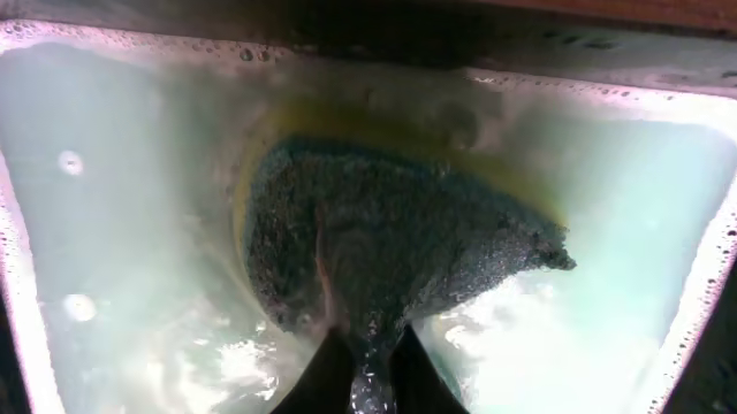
> So how far away from us is the green tray at pixel (104,230) in this picture?
1: 8.5 centimetres 2: 4.4 centimetres 3: 2.3 centimetres 4: 16.3 centimetres
1: 8.5 centimetres
> Is the spot at pixel (451,140) more in the foreground than the spot at pixel (259,393)?
1: No 2: Yes
2: Yes
> please estimate depth for the dark-topped yellow sponge at pixel (392,248)
1: 7.7 centimetres 2: 4.8 centimetres 3: 12.5 centimetres
1: 7.7 centimetres
> the spot at pixel (203,115) further than 5 centimetres from cam
1: Yes 2: No
1: Yes
